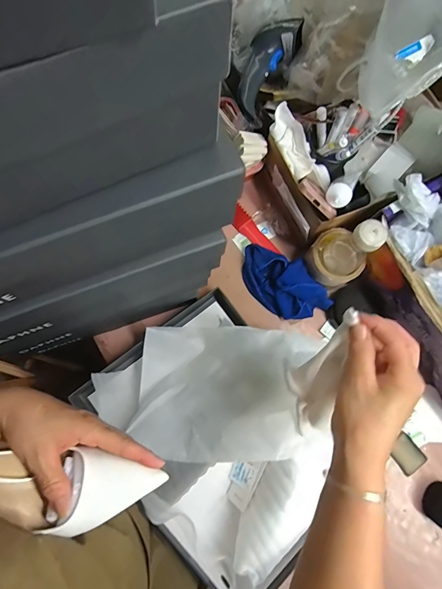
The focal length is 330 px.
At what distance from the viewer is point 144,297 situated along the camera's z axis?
419mm

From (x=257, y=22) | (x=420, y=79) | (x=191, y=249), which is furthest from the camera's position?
(x=257, y=22)

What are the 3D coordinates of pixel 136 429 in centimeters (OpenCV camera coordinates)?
(-12.4, 20.0, 49.0)

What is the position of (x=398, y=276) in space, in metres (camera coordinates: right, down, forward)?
(0.272, -0.027, 0.505)

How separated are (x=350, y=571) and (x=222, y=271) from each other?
1.515ft

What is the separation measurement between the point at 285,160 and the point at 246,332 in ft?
0.958

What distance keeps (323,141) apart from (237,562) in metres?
0.667

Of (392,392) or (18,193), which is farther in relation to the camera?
(392,392)

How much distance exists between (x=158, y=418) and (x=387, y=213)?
45.5cm

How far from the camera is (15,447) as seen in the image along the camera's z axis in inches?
11.66

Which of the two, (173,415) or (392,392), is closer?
(392,392)

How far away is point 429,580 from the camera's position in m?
0.525

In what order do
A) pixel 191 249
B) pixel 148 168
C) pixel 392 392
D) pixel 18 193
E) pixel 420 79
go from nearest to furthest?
pixel 18 193 → pixel 148 168 → pixel 392 392 → pixel 191 249 → pixel 420 79

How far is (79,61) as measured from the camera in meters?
0.141

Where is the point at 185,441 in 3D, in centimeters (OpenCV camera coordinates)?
(-5.0, 20.9, 47.0)

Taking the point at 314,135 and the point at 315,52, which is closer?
the point at 315,52

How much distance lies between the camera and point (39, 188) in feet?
0.650

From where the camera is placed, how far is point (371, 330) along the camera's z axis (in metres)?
0.306

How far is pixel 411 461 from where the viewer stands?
0.550m

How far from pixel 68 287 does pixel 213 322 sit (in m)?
0.309

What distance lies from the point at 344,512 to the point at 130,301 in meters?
0.306

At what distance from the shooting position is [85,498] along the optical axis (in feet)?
0.986

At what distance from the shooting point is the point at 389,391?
0.277 m
